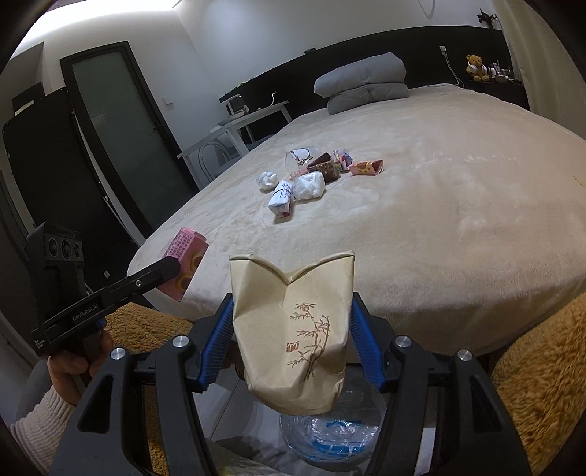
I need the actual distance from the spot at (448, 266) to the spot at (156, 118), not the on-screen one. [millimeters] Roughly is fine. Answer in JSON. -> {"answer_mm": 2026}
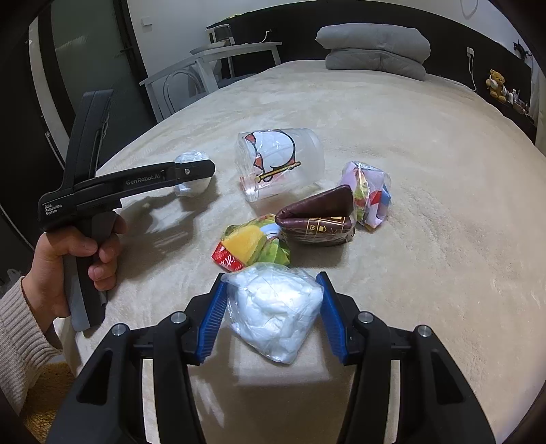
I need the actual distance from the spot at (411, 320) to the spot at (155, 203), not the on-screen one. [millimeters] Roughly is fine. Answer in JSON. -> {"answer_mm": 295}
